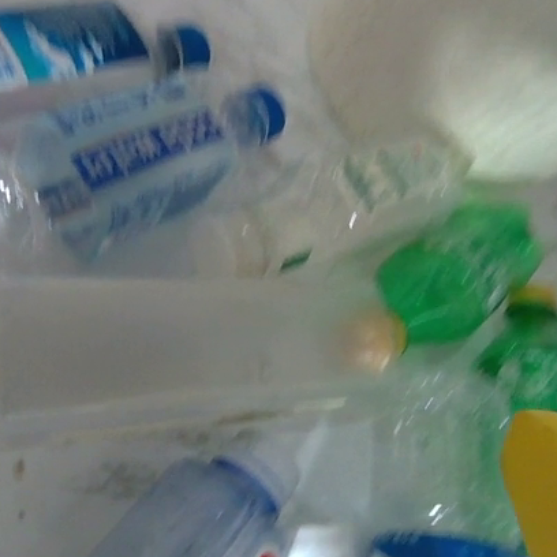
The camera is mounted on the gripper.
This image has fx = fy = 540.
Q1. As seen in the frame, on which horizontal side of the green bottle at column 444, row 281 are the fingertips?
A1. Left

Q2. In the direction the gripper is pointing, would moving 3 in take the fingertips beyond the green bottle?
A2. No

